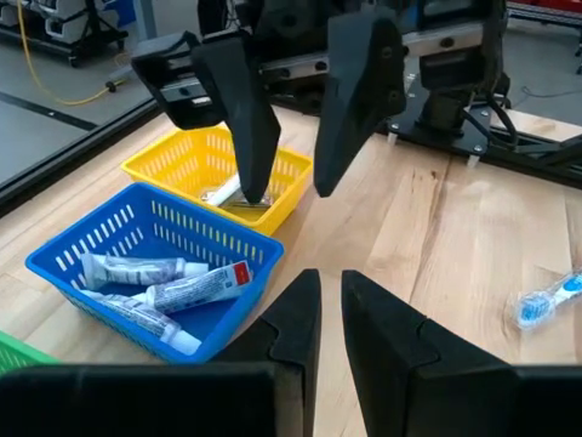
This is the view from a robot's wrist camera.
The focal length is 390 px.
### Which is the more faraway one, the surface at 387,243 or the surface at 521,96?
surface at 521,96

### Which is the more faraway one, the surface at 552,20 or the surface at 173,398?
surface at 552,20

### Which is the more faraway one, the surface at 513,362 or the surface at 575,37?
surface at 575,37

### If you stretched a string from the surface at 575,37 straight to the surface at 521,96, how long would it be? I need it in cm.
176.2

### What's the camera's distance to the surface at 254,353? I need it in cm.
6.2

